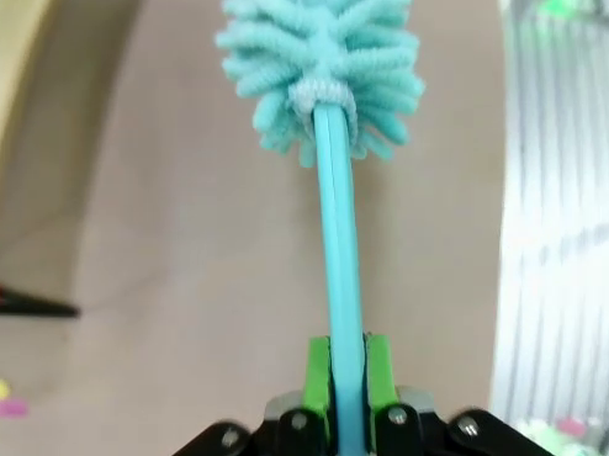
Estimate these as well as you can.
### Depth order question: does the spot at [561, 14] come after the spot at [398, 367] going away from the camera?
Yes.

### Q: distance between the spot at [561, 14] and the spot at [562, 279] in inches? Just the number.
16.2

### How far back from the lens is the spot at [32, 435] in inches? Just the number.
15.0

